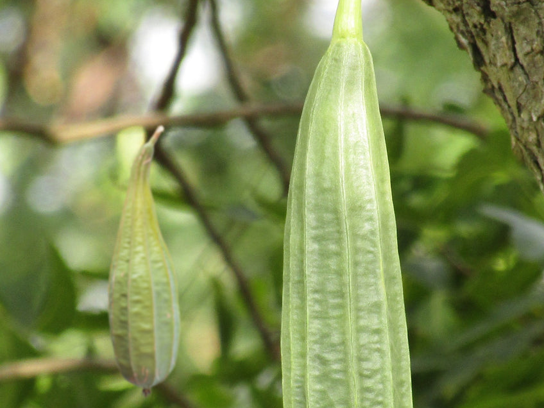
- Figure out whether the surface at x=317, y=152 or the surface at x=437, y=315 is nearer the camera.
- The surface at x=317, y=152.
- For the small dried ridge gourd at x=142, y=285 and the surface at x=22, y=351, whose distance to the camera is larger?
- The surface at x=22, y=351.
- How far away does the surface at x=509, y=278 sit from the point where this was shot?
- 98.8 centimeters.
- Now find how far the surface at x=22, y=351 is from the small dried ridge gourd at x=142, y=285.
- 31.2 centimeters.
